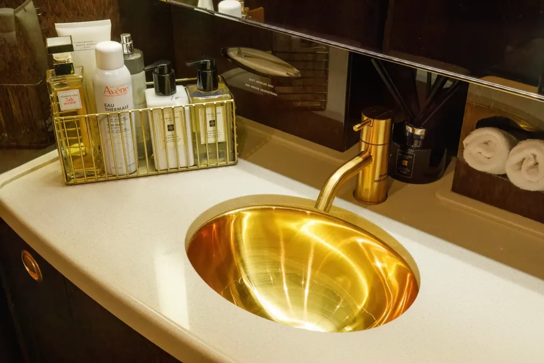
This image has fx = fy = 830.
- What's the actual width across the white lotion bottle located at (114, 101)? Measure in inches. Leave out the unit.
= 1.9
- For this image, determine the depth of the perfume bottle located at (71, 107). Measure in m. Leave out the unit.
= 1.081
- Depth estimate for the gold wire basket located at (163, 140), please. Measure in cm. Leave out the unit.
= 113.0
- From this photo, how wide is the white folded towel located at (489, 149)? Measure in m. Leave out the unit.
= 0.069
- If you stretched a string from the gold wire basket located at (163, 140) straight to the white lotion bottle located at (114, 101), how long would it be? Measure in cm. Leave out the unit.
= 9.3
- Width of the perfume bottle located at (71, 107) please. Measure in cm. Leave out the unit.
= 4.2
